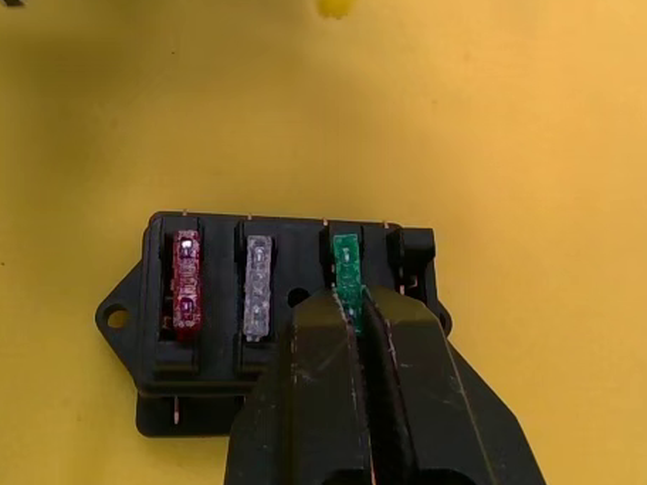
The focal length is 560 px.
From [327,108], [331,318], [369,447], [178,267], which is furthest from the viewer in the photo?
[327,108]

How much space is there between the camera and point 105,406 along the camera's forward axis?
0.376ft

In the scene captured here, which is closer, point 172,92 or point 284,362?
point 284,362

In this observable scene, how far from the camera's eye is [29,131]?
5.00 inches

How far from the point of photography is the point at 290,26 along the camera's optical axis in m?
0.16

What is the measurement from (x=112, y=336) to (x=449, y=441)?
0.265ft

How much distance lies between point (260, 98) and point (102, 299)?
2.58 inches

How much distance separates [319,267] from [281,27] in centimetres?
7.3

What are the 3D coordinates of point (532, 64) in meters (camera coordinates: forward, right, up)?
(0.174, 0.064, 0.055)

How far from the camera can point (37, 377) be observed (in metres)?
0.11

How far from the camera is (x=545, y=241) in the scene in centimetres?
15.4

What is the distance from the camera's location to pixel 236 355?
4.44 inches

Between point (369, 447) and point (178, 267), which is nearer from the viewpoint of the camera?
point (369, 447)

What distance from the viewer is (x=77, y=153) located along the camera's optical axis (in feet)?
0.42

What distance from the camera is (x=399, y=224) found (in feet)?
0.44

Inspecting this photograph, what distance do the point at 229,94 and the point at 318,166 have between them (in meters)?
0.03

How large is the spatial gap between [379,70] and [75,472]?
12.7 cm

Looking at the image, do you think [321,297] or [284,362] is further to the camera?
[321,297]

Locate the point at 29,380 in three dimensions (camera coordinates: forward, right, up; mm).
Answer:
(112, -61, -29)

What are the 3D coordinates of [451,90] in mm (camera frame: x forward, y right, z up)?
(164, 37, 44)

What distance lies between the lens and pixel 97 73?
0.14 meters

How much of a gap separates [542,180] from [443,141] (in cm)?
3.1

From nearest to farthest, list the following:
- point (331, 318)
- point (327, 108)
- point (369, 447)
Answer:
1. point (369, 447)
2. point (331, 318)
3. point (327, 108)
